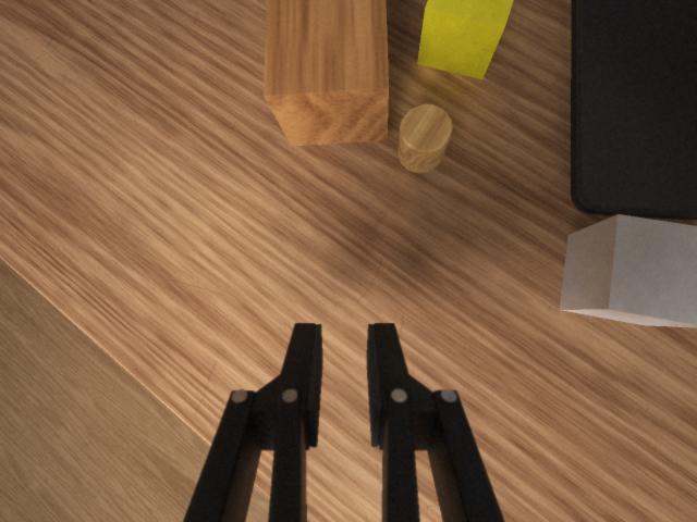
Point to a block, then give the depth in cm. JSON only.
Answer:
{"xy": [633, 272], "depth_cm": 13.3}

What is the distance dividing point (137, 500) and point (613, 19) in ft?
3.647

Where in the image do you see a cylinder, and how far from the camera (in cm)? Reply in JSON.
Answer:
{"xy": [424, 137], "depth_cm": 16.0}

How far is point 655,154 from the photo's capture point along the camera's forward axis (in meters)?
0.166

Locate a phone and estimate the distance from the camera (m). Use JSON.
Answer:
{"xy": [634, 108], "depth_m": 0.171}

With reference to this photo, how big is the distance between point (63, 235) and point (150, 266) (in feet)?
0.186

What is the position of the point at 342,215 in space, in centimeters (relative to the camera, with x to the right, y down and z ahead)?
(-0.3, -2.4, 18.5)

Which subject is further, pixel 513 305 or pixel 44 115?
pixel 44 115

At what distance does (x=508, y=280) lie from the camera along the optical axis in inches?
6.79

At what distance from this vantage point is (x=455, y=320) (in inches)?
6.78

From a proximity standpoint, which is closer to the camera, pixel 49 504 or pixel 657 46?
pixel 657 46

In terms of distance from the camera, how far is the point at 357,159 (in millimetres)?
189

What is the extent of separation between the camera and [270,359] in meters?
0.178

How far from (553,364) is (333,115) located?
0.508 ft

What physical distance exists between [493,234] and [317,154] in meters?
0.101

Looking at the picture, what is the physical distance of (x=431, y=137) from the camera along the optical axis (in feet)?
0.523

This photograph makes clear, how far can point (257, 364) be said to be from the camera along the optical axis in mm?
178

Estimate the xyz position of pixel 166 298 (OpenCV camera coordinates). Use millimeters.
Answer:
(-97, 20, 188)

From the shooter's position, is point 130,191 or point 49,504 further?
point 49,504

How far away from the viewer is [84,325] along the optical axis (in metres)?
0.190
